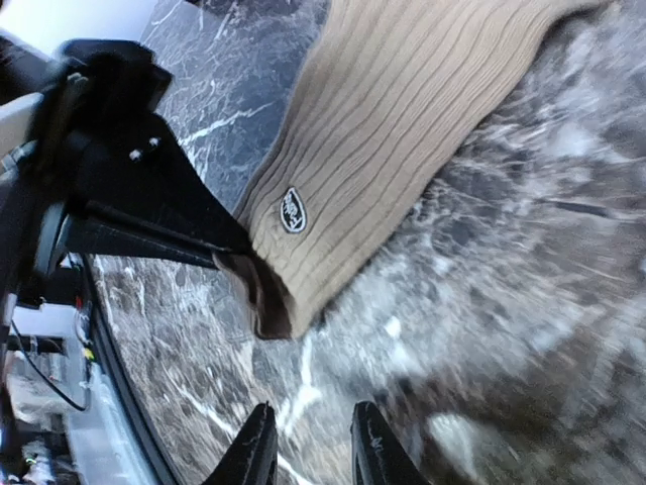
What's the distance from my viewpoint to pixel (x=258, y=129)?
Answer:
17.0 centimetres
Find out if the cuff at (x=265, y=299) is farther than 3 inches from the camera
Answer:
yes
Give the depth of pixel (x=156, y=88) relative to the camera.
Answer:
13.1 centimetres
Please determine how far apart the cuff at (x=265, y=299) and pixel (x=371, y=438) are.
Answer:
7.4 centimetres
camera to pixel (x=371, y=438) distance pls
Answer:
7.2 centimetres
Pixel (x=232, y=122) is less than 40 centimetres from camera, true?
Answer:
yes
